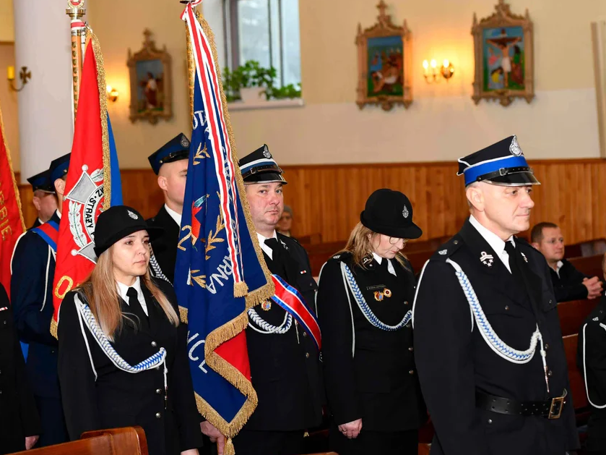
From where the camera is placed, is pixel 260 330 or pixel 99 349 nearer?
pixel 99 349

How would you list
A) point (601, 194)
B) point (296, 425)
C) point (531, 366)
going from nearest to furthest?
point (531, 366) < point (296, 425) < point (601, 194)

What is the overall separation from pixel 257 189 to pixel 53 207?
198cm

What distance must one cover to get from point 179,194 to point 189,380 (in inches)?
37.3

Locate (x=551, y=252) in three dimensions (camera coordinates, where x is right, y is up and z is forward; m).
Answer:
(1.79, -0.18, 6.75)

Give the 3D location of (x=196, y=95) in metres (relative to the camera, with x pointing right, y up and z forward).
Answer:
(-0.42, 0.52, 3.73)

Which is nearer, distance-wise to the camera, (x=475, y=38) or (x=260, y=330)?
(x=260, y=330)

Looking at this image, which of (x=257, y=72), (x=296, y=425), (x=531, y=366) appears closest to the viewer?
(x=531, y=366)

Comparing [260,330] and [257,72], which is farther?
[257,72]

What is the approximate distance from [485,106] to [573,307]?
542 cm

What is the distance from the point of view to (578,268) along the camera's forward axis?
25.3ft

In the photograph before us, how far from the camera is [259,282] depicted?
357 centimetres

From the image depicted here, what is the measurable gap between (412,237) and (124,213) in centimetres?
122

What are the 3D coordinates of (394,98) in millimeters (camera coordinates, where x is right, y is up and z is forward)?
(1089, 1546, 11263)

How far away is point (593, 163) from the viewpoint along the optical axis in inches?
395

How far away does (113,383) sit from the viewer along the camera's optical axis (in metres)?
3.11

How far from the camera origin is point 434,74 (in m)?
11.0

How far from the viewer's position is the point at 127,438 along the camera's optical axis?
2.56 m

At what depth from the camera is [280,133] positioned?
1230 centimetres

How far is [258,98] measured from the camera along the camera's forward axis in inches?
490

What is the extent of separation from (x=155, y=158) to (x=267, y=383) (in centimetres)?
115

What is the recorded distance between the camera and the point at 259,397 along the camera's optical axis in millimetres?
3619

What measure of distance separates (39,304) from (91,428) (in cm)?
119
